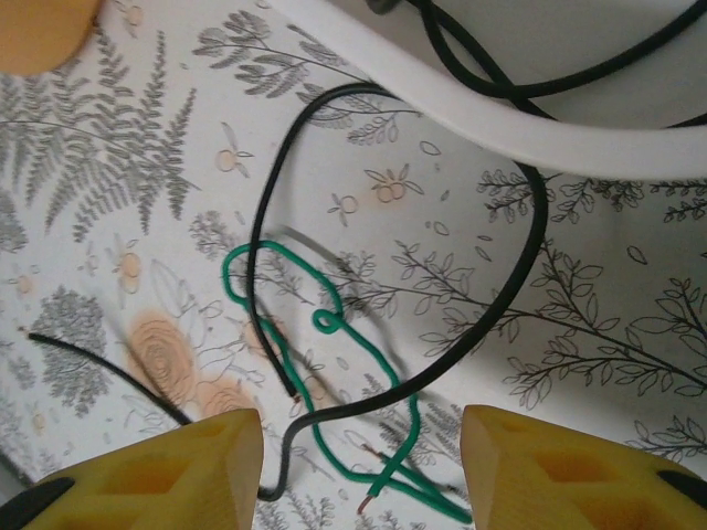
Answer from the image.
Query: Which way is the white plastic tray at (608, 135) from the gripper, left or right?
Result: Right
